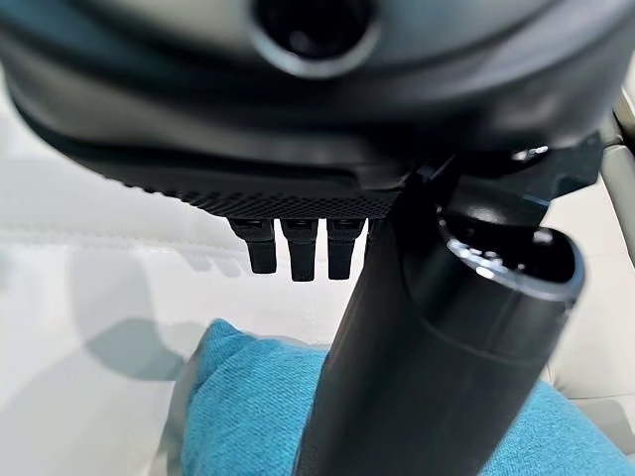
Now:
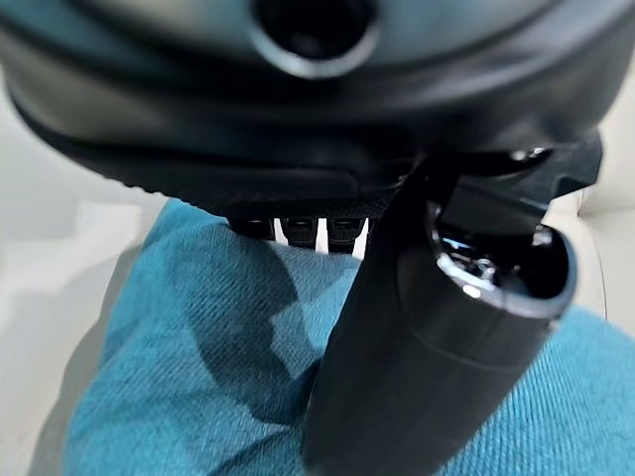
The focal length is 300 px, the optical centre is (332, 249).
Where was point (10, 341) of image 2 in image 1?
[100, 446]
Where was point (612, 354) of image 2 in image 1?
hidden
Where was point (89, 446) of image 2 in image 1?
out of view
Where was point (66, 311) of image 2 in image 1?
[135, 417]
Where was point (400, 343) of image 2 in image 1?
on the gripper
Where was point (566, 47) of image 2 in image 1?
on the gripper
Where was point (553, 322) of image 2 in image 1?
on the gripper
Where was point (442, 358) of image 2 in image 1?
on the gripper
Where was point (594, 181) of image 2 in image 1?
on the gripper
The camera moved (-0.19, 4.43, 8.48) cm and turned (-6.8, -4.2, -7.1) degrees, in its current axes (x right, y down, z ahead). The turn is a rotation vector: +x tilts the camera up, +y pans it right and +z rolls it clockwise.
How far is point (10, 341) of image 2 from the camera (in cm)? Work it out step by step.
In image 1: (100, 446)
Lens distortion: small
Corrected for the turn = (100, 446) rotated by (6.8, 4.2, 7.1) degrees = (128, 365)
Disparity in x = 128 − 10 = 118 px
Pixels from centre = 128 − 332 = -204 px
Depth = (focal length × move right − pixels from centre × move ahead) ÷ disparity = (300 × (-0.19) − (-204) × 8.48) ÷ 118 = (-57 − (-1729.92)) ÷ 118 = 1672.92 ÷ 118 = 14.2 cm
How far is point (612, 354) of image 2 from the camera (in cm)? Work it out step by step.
In image 1: hidden, so can't triangulate
Estimated depth ≈ 13.1 cm
